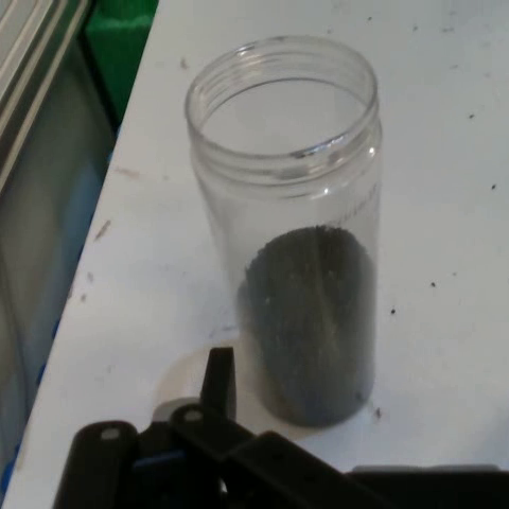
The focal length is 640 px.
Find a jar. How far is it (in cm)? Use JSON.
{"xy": [283, 116], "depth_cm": 22.8}
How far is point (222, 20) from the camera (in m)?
0.57
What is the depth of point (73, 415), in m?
0.34
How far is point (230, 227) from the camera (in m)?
0.21
